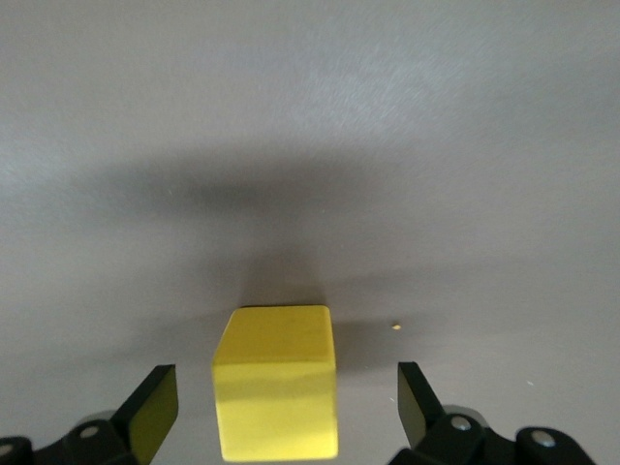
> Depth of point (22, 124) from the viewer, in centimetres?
~17.0 cm.
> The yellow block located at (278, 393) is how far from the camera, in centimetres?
~15.0 cm.
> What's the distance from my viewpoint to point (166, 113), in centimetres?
~16.9 cm.
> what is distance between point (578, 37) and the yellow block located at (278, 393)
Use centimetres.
~19.7 cm.
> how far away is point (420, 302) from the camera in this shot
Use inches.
~7.5 in.
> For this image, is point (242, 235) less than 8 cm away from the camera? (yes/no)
No.
